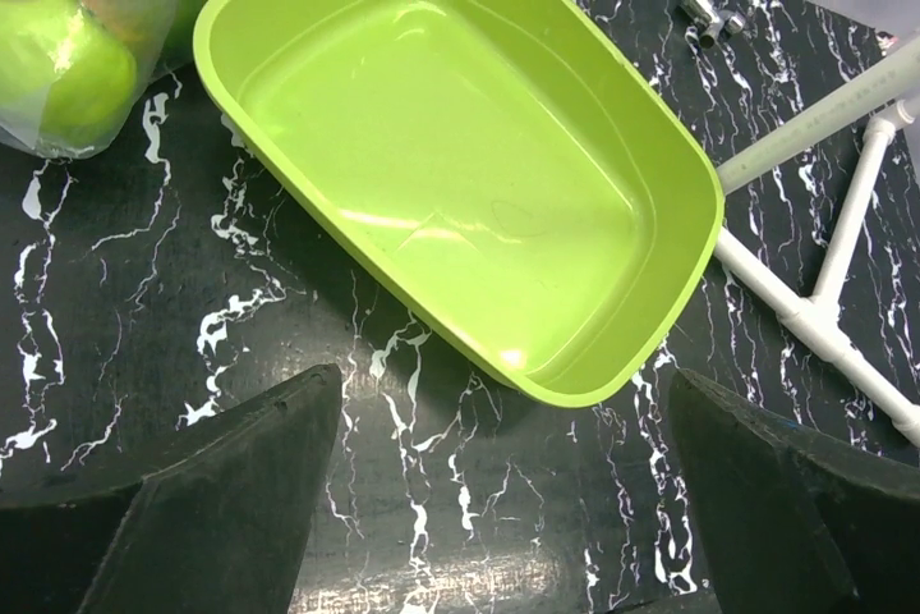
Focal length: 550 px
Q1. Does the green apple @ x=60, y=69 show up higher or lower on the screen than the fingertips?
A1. Higher.

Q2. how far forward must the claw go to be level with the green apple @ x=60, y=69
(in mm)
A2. 169mm.

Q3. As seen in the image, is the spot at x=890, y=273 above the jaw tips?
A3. Yes.

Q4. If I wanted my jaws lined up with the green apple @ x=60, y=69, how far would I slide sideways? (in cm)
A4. 20.9cm to the left.

